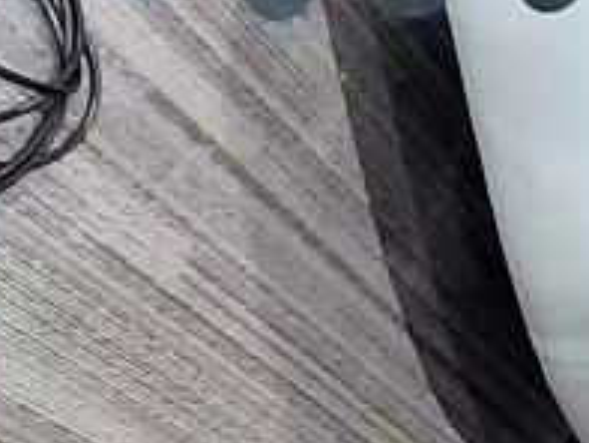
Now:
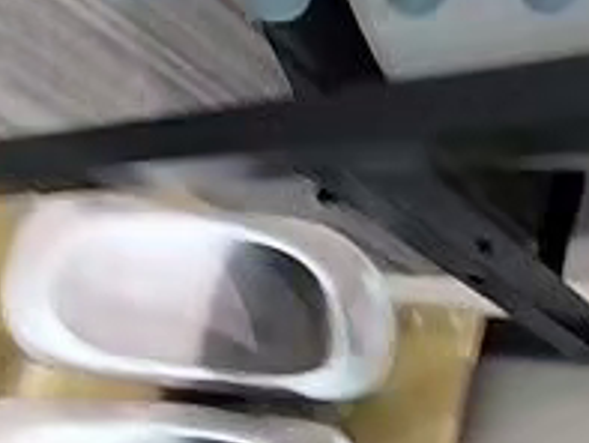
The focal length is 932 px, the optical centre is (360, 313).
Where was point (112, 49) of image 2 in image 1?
[242, 359]
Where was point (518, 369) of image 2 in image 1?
out of view
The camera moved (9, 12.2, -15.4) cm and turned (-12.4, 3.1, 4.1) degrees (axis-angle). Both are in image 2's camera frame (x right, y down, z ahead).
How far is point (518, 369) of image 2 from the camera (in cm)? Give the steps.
Match in image 1: out of view, so can't triangulate
Depth ≈ 56.0 cm
